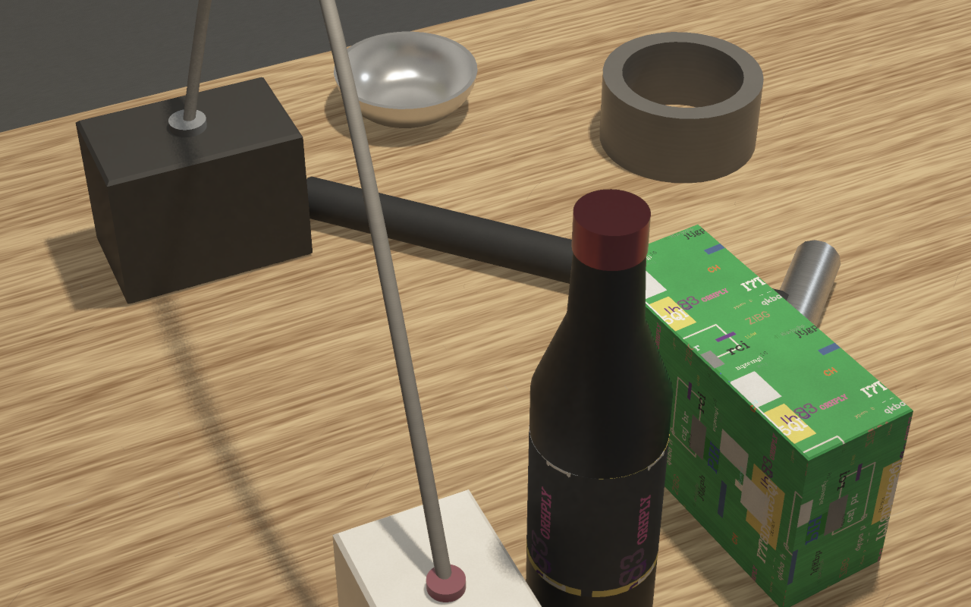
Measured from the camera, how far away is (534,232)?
0.986m

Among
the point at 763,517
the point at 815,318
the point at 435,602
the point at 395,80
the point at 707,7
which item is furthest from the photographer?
the point at 707,7

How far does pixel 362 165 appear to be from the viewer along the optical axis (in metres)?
0.731

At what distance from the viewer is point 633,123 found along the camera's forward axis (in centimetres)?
105.1

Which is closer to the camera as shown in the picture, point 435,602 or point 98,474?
point 435,602

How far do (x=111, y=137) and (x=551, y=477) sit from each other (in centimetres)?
36.8

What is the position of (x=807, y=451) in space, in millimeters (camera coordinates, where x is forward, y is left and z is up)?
(743, -140, -64)

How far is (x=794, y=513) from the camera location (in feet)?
2.510

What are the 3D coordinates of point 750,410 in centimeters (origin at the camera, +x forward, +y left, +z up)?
(76.8, -11.9, -4.8)

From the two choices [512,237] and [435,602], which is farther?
[512,237]

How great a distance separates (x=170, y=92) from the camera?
114.3 centimetres

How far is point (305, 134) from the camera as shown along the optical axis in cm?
110.6

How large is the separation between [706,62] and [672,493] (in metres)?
0.354

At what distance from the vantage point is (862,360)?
940mm

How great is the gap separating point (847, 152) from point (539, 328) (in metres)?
0.263

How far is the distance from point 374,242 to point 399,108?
362 millimetres

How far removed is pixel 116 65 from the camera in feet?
7.580

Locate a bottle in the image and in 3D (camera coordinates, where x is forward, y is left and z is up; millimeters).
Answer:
(599,423), at (695, -46, -48)
